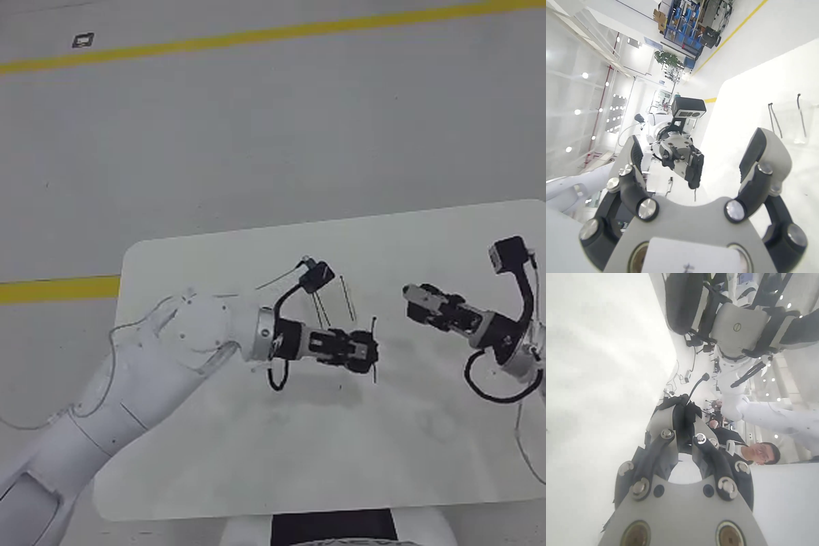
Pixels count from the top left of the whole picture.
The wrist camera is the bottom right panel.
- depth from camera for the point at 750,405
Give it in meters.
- 0.43 meters
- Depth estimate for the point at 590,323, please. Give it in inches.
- 9 inches
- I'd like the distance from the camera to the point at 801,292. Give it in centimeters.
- 379 centimeters
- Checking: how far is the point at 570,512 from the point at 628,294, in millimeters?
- 511 millimeters
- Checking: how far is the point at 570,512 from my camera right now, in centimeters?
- 22 centimeters
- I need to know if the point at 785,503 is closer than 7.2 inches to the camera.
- no
